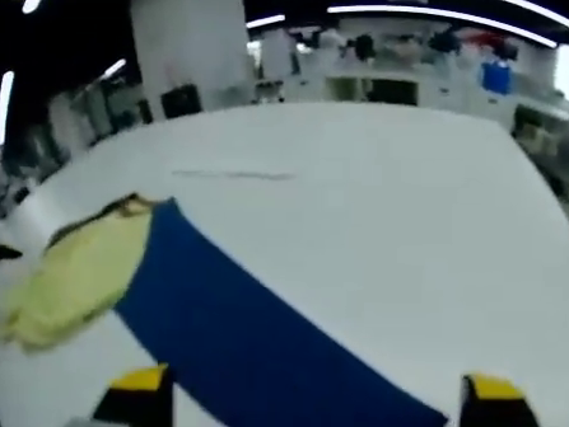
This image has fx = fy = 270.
how far apart the point at <307, 76> and the blue template located at <269, 366>
a: 238 centimeters
b: 345 centimeters
c: 113 centimeters
d: 164 centimeters
a
how far apart the point at <381, 87> and the point at <246, 328>
a: 310 centimeters
b: 457 centimeters
c: 674 centimeters
a
how far apart the point at <432, 254> and the point at <92, 164>
a: 85 centimeters
b: 37 centimeters
c: 56 centimeters
d: 128 centimeters
d
how far apart the point at <317, 74> and the point at <108, 181>
a: 203 centimeters
b: 491 centimeters
c: 315 centimeters
d: 130 centimeters
a
How far from the camera would you say the blue template located at <269, 366> is?
a: 17 centimeters
b: 27 centimeters
a
